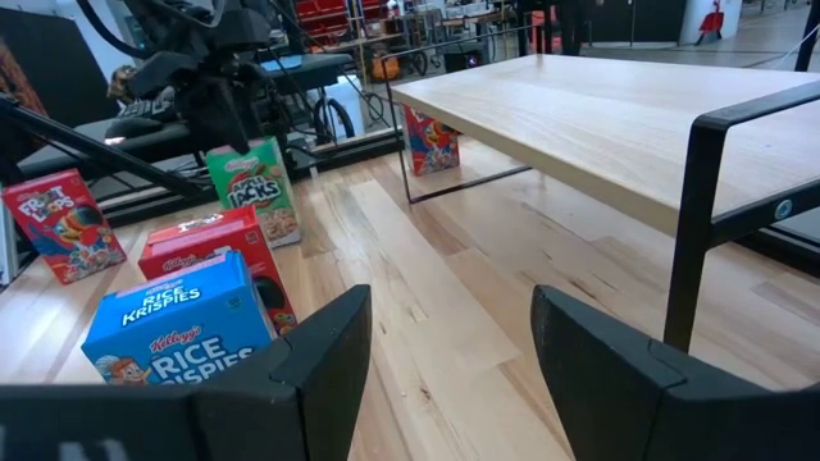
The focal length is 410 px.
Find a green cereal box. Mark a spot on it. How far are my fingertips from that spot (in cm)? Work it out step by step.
Where the fingertips would meet: at (455, 304), depth ≈ 10.9 cm
Green cereal box: at (249, 174), depth ≈ 46.1 cm
Forward = object depth - fingertip depth = 46.1 - 10.9 = 35.2 cm
Right of the fingertips ≈ -19.7 cm
Down from the fingertips ≈ -8.5 cm
Straight-line distance = √(forward² + right² + down²) = √(35.2² + (-19.7)² + (-8.5)²) = 41.2 cm
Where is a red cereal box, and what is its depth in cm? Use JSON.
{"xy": [431, 138], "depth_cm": 61.5}
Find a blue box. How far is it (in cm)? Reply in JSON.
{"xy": [177, 327], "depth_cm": 20.4}
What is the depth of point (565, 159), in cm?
20.4
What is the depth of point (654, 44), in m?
3.840
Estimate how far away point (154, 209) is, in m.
0.729
